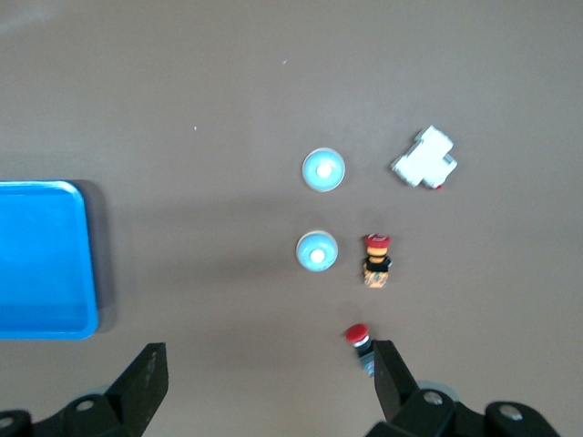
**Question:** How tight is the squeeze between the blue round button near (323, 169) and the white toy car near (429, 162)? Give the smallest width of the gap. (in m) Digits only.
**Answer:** 0.064

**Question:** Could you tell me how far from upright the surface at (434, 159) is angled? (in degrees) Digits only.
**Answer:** 88

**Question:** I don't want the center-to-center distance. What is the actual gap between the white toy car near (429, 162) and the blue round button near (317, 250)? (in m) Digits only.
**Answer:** 0.130

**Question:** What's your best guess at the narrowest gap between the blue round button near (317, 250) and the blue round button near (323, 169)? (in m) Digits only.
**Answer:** 0.058

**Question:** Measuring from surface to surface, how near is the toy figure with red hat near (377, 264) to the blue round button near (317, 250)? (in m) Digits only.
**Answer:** 0.041

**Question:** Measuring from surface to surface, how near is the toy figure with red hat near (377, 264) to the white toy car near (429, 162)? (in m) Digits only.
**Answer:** 0.082

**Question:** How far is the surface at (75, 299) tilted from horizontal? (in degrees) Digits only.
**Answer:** 1

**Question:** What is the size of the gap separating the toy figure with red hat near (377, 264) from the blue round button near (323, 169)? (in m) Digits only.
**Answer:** 0.089

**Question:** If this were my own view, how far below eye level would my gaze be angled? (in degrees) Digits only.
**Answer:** 80

